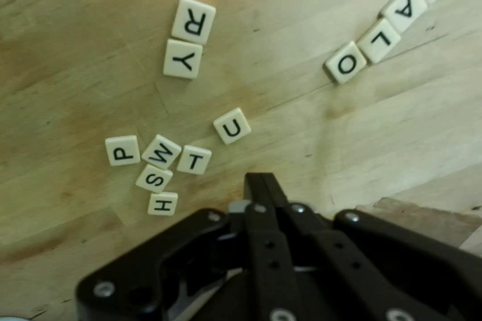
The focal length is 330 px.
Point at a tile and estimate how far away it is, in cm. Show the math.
Location: (183, 55)
Opposite edges: (165, 56), (200, 61)
Size in pixels = √((200 − 165)² + (61 − 56)²) = 35 px
Physical size ≈ 1.9 cm
Distance = focal length × physical size / size in pixels = 330 × 1.9 / 35 = 17.9 cm
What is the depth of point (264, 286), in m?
0.078
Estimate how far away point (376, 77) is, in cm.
20.4
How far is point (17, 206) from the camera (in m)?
0.216
